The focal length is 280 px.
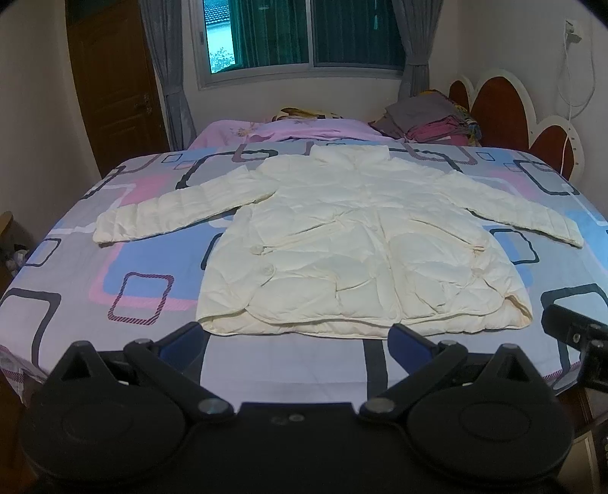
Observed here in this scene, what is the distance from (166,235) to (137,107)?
2.01 meters

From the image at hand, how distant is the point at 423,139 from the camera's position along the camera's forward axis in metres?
1.46

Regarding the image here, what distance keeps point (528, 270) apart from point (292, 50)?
2.10 meters

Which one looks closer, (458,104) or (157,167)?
(157,167)

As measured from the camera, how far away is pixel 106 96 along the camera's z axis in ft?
5.50

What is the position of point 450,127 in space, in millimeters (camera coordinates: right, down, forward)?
(921, -797, 1415)

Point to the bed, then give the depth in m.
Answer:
(114,265), 0.468 m

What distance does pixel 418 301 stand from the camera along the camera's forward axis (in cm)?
35.0

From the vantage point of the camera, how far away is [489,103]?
132.7 centimetres

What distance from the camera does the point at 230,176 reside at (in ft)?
2.18

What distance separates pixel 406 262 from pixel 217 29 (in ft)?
7.27

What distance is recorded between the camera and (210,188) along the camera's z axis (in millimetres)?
650

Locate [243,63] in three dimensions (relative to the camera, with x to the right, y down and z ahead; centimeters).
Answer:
(-42.4, -148.2, 175.3)

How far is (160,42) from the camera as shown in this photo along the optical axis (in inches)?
54.41

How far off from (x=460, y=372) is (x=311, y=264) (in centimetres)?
33.7

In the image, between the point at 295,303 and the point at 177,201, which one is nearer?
the point at 295,303

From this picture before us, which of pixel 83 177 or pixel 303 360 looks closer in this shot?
pixel 303 360

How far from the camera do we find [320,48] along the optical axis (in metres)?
1.70
